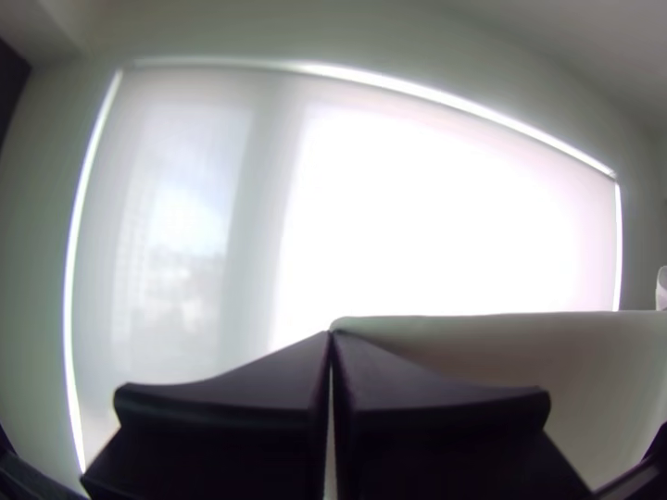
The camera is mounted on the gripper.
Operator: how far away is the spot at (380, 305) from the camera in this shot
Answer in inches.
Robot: 31.1
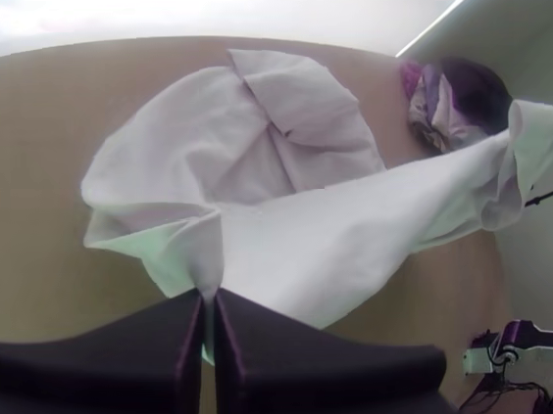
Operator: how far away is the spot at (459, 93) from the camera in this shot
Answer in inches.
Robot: 22.8
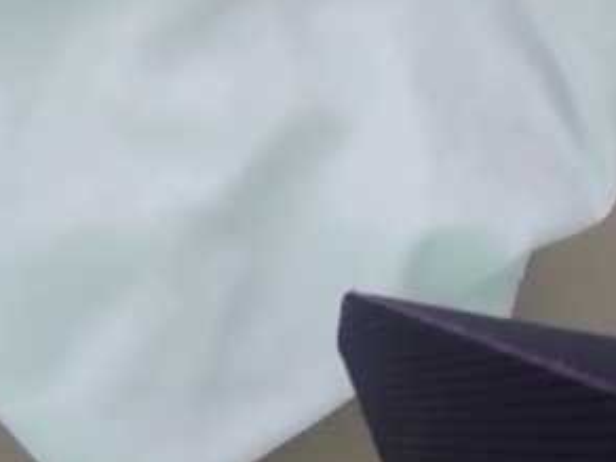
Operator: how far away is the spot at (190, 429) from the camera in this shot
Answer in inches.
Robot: 7.4
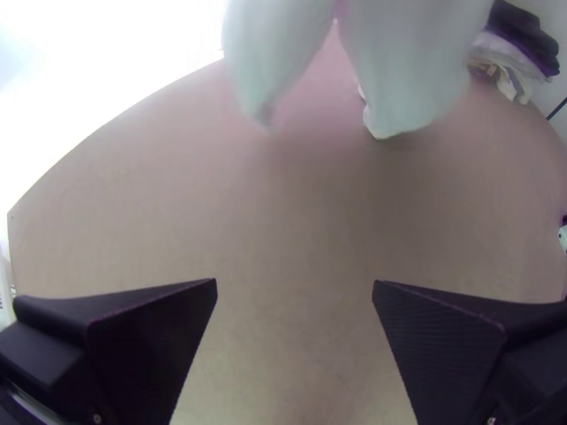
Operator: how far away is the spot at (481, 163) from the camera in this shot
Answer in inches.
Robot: 14.4
